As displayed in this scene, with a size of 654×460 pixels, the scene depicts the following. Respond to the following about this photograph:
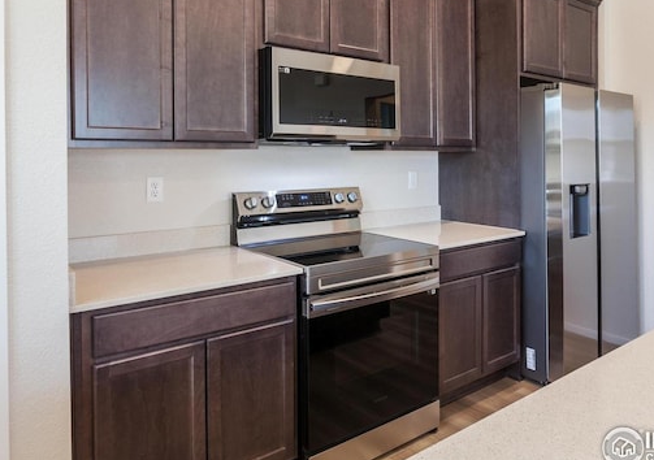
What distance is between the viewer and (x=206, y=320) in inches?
71.5

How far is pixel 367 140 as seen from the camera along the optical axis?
2.59m

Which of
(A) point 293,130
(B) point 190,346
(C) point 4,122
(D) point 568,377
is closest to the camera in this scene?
(D) point 568,377

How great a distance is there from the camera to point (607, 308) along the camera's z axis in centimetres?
312

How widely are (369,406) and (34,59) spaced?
1781 mm

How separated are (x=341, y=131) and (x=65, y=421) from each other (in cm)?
160

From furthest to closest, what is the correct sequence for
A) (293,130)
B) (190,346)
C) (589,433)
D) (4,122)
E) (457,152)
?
(457,152) → (293,130) → (190,346) → (4,122) → (589,433)

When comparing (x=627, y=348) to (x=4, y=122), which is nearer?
(x=627, y=348)

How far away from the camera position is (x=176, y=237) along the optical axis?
239 cm

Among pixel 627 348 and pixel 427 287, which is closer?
pixel 627 348

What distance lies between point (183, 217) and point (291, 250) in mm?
522

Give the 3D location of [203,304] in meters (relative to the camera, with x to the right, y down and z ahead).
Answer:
(-0.42, 0.26, 1.81)

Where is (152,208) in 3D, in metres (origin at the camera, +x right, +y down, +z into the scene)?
(-0.78, -0.10, 2.34)

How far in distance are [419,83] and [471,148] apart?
0.57 meters

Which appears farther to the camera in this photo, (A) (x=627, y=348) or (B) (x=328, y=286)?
(B) (x=328, y=286)

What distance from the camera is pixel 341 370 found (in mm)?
2120

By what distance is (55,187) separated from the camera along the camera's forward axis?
5.07 feet

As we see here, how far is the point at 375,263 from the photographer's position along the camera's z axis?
222 centimetres

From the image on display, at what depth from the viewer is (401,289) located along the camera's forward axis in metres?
2.31

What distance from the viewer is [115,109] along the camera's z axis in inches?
75.7

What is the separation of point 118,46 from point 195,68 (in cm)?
30

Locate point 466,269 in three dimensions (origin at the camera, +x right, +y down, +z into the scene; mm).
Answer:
(739, 209, 2718)

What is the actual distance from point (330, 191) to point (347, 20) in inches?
35.1
